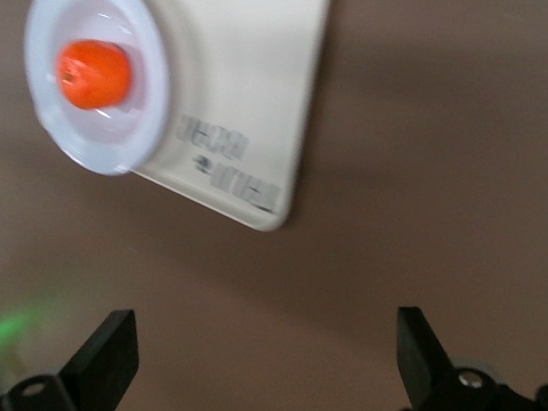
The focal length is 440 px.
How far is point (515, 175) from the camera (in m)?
0.318
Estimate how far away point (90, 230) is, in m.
0.582
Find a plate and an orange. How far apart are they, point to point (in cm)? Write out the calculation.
Plate: pixel (85, 2), depth ≈ 49.8 cm
Orange: pixel (93, 66), depth ≈ 44.5 cm
Difference in the image plane ≈ 9.0 cm
Depth difference = 49.8 − 44.5 = 5.3 cm
Distance = √(difference in the image plane² + depth difference²) = √(9.0² + 5.3²) = 10.4 cm
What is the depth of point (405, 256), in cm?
37.4
